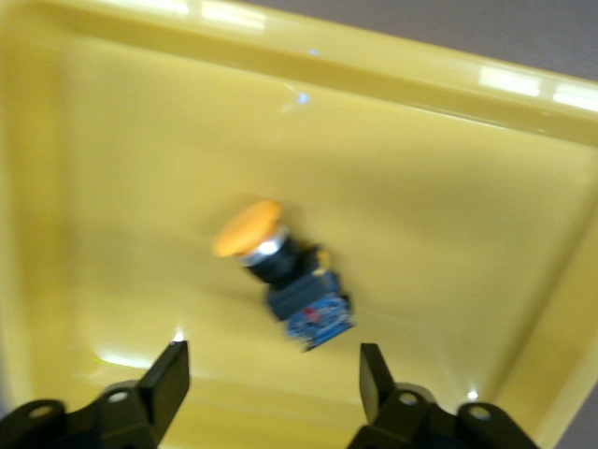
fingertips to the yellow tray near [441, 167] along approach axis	3cm
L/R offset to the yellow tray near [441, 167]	8cm to the right
